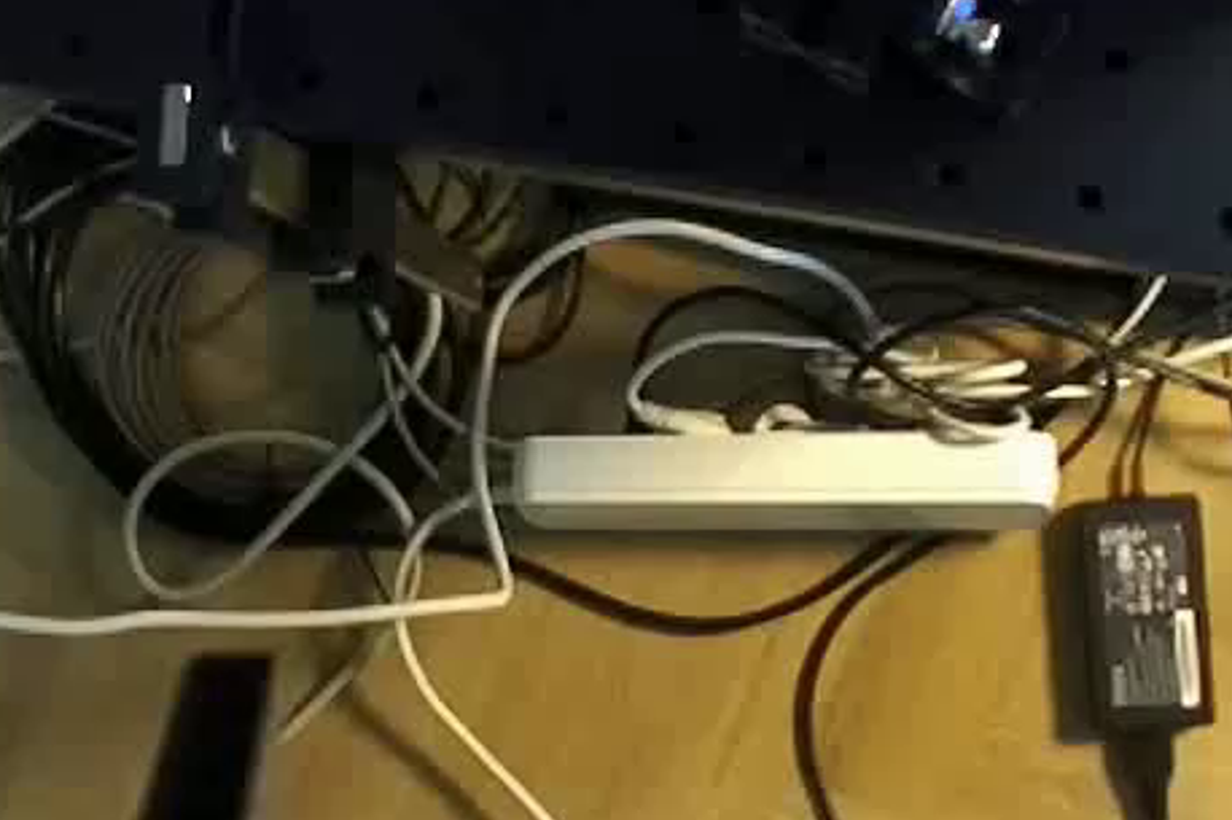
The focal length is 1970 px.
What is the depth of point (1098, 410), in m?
1.11
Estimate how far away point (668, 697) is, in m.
1.19
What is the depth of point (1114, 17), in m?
0.49
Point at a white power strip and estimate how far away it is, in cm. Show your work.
Location: (684, 485)
Edge pixels: (517, 481), (1055, 481)
Size in pixels = 1055 - 517 = 538 px
True size ≈ 29.8 cm
Distance from the camera = focal length * true size / size in pixels = 1970 * 29.8 / 538 = 109.1 cm
